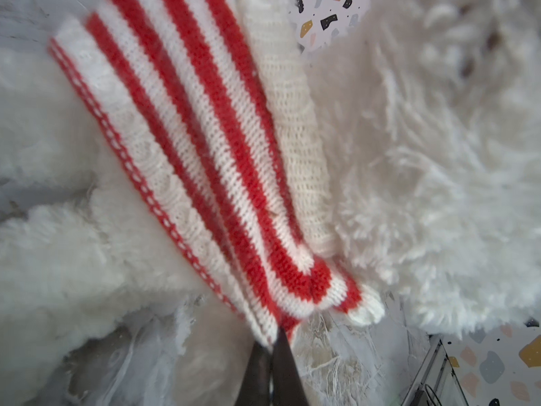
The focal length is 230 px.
i need the depth for the sweater at x=217, y=168
Roughly is fine. Say it as you would aloud.
Three inches

When you look at this photo, can you tell me which of the two, pixel x=90, y=268 or pixel x=380, y=146, is positioned farther away from the camera that took it?
Pixel x=90, y=268

Which is nearer to the camera, would you say: pixel x=52, y=272 or pixel x=368, y=343?
Pixel x=52, y=272

Need depth of pixel x=143, y=172 from the camera. Roughly is fine. Say it as you would aloud.
Three inches

What's the camera's distance to pixel x=439, y=292? Roughly is fine. Say it as you would aloud.
Three inches

Camera-to-pixel x=304, y=117 range? Roughly is fine. Say it as you would aloud.
Three inches

